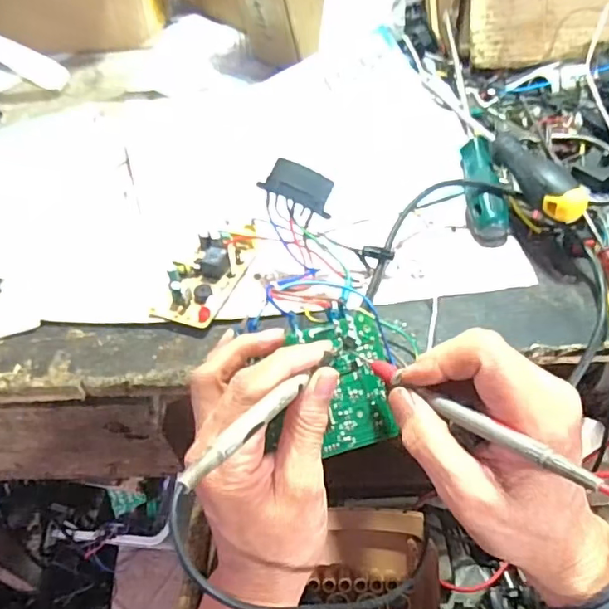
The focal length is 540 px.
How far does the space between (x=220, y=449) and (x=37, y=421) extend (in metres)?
0.291

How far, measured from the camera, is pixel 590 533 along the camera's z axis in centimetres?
27.1

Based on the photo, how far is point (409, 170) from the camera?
0.466 metres

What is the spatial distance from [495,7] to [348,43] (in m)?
0.142

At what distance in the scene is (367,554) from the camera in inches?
15.41

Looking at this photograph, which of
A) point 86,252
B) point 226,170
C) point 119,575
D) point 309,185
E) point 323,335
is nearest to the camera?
point 323,335

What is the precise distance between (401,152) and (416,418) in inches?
11.10

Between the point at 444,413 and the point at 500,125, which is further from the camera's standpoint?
the point at 500,125

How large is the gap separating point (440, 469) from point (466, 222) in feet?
0.772

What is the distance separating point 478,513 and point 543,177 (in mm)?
240

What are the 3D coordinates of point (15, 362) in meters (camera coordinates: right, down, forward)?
(-0.200, 0.040, 0.371)

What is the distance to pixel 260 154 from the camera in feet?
1.653

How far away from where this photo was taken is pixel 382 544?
1.284ft

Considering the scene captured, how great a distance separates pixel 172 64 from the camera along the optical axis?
2.093ft

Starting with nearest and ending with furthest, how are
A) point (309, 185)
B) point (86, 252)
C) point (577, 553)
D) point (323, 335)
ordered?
point (577, 553) → point (323, 335) → point (309, 185) → point (86, 252)

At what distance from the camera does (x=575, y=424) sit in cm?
25.2

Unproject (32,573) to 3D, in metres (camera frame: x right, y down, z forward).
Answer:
(-0.465, 0.460, 0.918)

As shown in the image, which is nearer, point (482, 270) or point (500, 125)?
point (482, 270)

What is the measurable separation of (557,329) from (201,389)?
0.768 feet

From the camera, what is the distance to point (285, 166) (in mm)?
370

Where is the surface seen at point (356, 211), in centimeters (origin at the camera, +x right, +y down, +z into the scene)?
(4.4, -7.9, 45.4)

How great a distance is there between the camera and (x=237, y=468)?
264mm

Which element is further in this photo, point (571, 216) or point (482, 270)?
point (482, 270)
